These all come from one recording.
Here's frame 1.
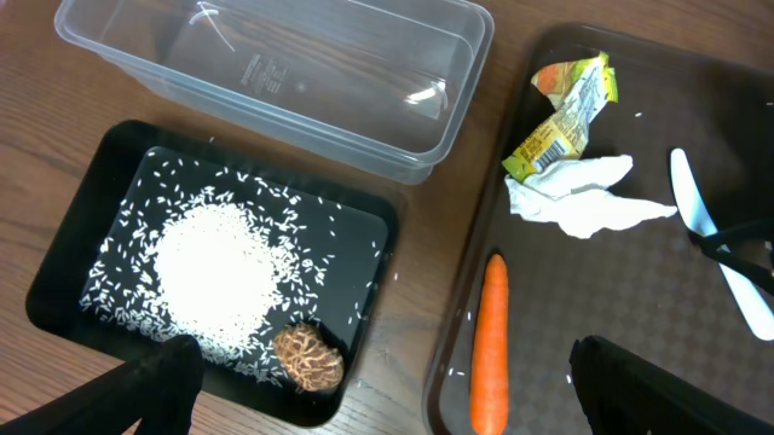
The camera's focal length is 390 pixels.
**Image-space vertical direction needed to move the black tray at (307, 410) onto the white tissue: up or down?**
Up

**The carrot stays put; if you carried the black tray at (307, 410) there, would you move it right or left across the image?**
Right

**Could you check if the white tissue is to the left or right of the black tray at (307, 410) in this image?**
Right

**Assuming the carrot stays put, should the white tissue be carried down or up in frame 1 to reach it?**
Down

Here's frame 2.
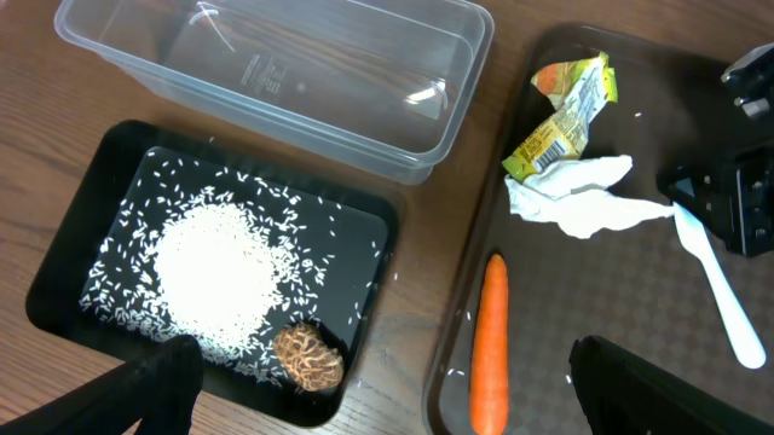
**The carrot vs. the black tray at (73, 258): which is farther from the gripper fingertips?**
The black tray

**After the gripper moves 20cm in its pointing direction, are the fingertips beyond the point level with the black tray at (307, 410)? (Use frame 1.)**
Yep

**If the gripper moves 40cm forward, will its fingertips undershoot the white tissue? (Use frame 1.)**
Nope

